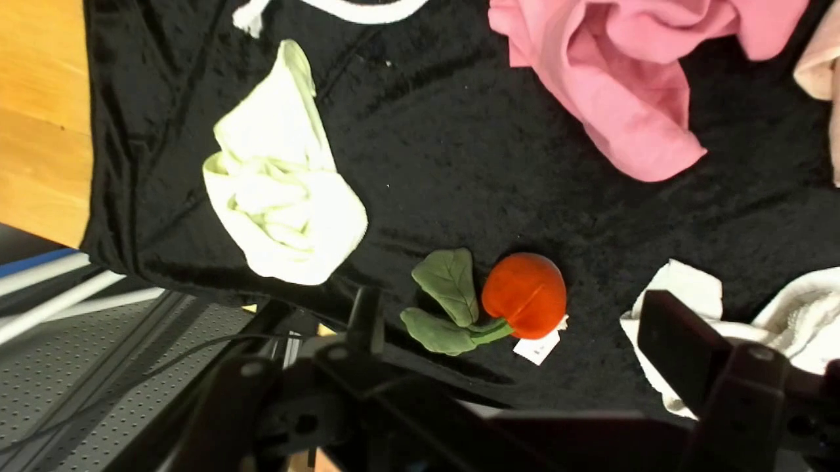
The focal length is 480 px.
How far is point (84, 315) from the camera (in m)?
1.158
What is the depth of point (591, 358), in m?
0.510
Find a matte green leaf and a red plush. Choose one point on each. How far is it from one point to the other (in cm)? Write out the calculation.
Matte green leaf: pixel (441, 274), depth ≈ 46.6 cm
Red plush: pixel (523, 294), depth ≈ 42.7 cm
Difference in the image plane ≈ 7.2 cm
Depth difference = 46.6 − 42.7 = 3.9 cm
Distance = √(difference in the image plane² + depth difference²) = √(7.2² + 3.9²) = 8.2 cm
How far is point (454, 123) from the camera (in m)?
0.447
